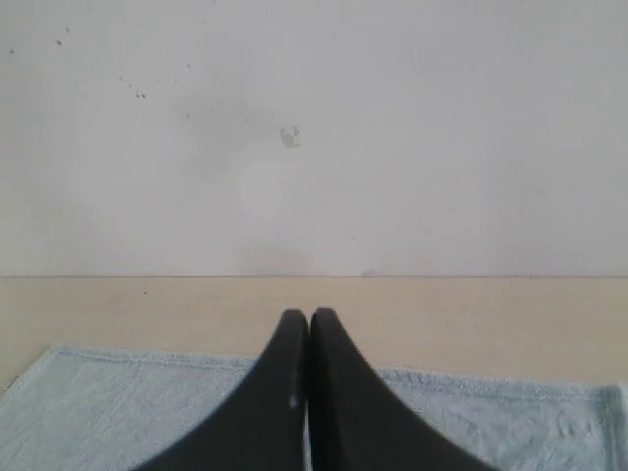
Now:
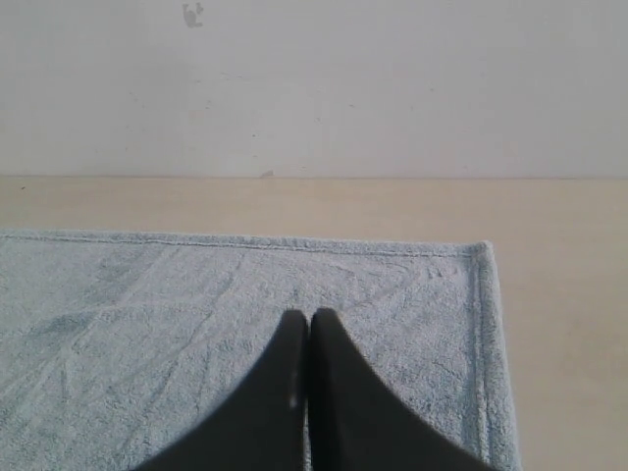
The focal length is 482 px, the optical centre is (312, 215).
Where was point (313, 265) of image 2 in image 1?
[431, 410]
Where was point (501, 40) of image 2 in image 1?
[617, 150]
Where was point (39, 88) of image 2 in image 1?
[155, 207]
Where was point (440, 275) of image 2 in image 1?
[571, 431]
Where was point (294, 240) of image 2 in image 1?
[408, 374]
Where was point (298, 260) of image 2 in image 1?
[415, 403]
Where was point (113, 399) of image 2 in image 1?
out of view
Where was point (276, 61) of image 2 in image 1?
[372, 177]
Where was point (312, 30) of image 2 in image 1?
[407, 149]
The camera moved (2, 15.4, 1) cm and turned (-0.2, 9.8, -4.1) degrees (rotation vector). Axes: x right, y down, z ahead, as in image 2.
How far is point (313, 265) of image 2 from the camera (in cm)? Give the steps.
In image 1: (431, 410)
Lens distortion: small
With the camera's turn undone = (431, 410) rotated by (0.2, -9.8, 4.1) degrees = (333, 408)
Shift in y = 408 − 265 = 143 px
Pixels from centre = 408 − 215 = 193 px
Depth = (focal length × move down − pixels from centre × move ahead) / shift = (482 × 15.4 − 193 × 1) / 143 = (7422.8 − 193) / 143 = 7229.8 / 143 = 50.6 cm
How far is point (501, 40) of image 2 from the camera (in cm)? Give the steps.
In image 1: (617, 150)
Lens distortion: small
With the camera's turn undone = (617, 150) rotated by (0.2, -9.8, 4.1) degrees = (515, 171)
Shift in y = 171 − 40 = 131 px
Pixels from centre = 171 − 215 = -44 px
Depth = (focal length × move down − pixels from centre × move ahead) / shift = (482 × 15.4 − (-44) × 1) / 131 = (7422.8 − (-44)) / 131 = 7466.8 / 131 = 57.0 cm
